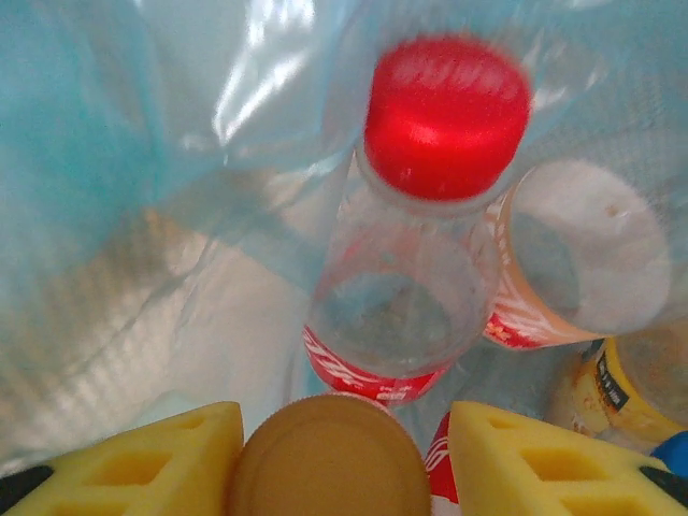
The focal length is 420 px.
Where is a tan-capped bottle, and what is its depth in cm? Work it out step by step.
Location: (328, 463)
Endpoints: (241, 455), (420, 455)
Size in the image = 420 - 241 = 179 px
Actual size ~ 3.4 cm
Distance from the camera = focal length * actual size / size in the image = 420 * 3.4 / 179 = 8.0 cm
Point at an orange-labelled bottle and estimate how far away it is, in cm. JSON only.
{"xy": [581, 259], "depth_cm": 13.0}
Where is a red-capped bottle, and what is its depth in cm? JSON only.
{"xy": [446, 119], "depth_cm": 7.1}
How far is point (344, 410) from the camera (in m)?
0.081
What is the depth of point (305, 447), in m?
0.078
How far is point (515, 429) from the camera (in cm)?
7.6
